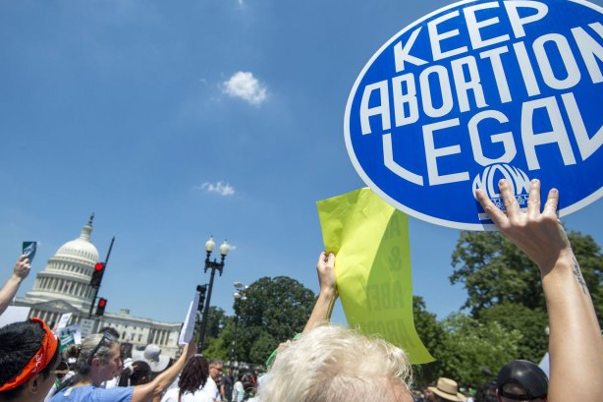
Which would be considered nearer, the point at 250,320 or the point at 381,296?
the point at 381,296

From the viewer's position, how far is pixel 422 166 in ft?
5.10

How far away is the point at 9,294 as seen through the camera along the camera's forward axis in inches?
129

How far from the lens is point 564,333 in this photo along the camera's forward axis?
1039 mm

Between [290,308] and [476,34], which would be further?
[290,308]

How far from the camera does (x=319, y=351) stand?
3.96 ft

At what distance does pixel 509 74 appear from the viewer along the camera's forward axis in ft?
4.91

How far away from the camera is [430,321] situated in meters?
41.6

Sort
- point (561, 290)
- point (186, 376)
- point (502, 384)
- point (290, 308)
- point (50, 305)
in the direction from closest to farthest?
point (561, 290) → point (502, 384) → point (186, 376) → point (290, 308) → point (50, 305)

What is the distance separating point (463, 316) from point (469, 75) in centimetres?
3694

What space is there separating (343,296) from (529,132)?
1.04 metres

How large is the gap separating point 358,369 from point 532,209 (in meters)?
0.72

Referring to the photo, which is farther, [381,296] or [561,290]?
[381,296]

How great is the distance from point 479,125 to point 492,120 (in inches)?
1.8

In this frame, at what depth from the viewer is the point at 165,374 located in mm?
3664

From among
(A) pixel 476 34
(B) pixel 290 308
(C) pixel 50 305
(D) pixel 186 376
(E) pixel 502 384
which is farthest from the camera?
(C) pixel 50 305

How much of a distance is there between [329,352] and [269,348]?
201ft

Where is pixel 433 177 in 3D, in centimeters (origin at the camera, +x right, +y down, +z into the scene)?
(52, -10, 153)

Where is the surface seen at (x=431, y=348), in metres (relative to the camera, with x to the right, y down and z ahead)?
(12.47, 14.15, 37.82)

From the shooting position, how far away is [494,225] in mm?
1326

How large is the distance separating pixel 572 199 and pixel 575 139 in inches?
8.6

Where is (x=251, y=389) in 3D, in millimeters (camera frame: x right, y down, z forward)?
(-1555, 5808, 11893)

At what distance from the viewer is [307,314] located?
6349cm
